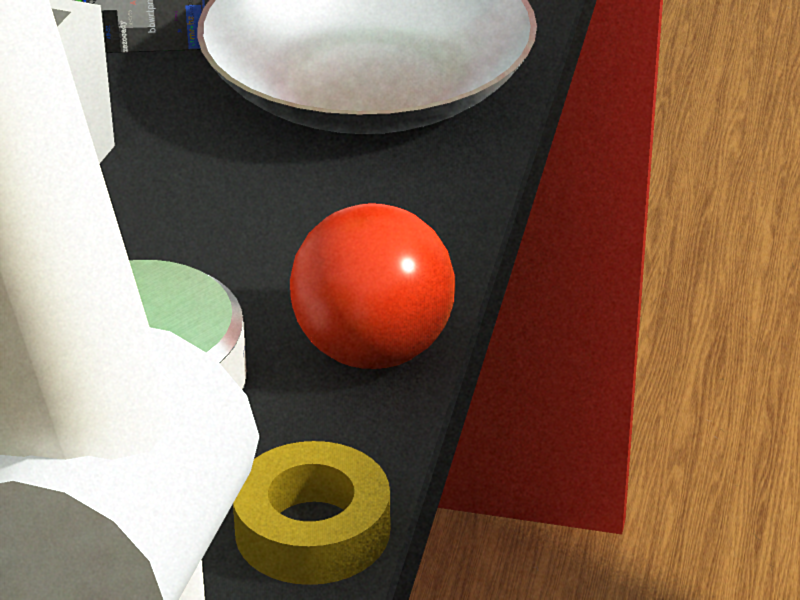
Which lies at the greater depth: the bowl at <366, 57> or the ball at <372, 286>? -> the bowl
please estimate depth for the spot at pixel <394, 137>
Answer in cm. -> around 104.6 cm
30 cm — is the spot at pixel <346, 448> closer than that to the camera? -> no
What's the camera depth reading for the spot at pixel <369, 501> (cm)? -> around 81.2 cm
